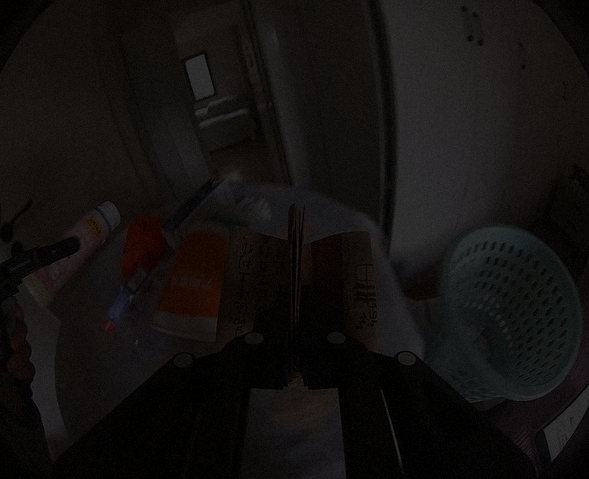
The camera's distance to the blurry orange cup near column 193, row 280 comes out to 198 mm.
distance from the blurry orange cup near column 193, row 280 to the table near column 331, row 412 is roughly 171 mm
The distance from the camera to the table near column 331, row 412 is 141 mm.
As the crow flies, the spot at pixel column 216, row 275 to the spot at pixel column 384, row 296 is 166 mm.
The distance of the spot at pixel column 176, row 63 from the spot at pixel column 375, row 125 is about 2336 mm.
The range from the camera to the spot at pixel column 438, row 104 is 423 mm.
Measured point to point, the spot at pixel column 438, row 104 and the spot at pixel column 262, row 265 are 615 mm apart.
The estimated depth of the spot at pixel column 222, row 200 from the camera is 355 mm.
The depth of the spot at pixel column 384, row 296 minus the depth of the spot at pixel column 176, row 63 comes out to -1363 mm.
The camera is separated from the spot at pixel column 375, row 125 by 516 mm.
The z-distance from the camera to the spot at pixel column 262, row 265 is 125 mm.
